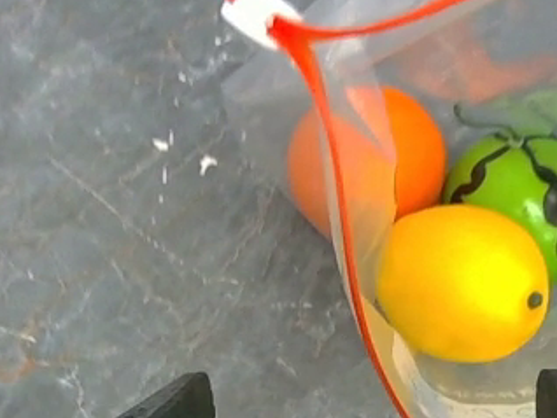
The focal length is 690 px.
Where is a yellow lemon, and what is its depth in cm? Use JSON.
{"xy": [463, 285], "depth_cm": 27.3}
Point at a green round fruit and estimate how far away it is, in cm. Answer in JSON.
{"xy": [536, 177], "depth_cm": 31.2}
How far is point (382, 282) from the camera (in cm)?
29.4
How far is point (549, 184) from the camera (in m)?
0.312
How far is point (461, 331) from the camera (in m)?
0.279
